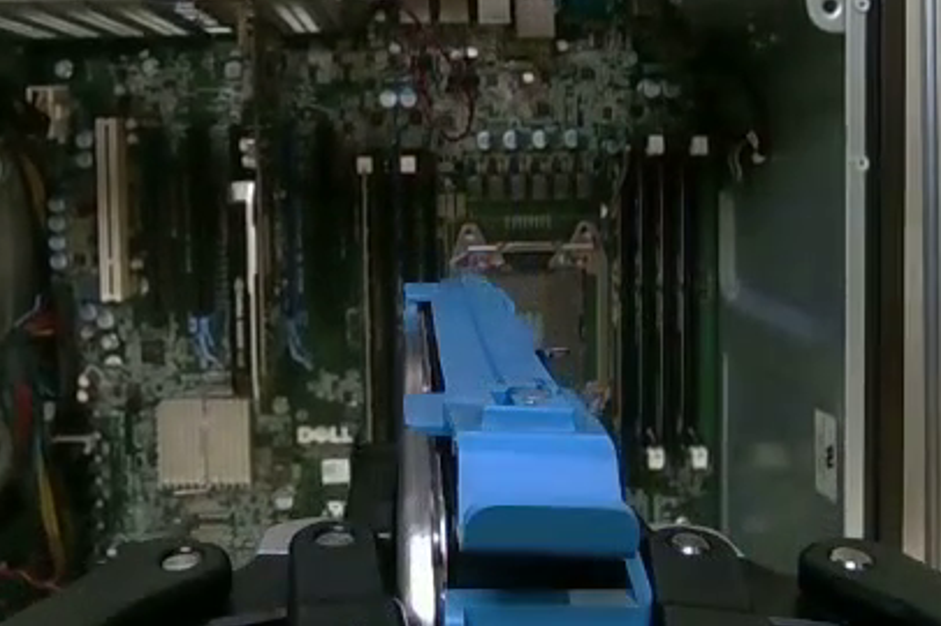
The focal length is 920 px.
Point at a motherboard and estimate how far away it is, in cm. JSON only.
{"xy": [256, 179], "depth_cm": 37.6}
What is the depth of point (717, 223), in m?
0.446
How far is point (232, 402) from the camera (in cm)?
44.4
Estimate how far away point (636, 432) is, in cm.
44.6
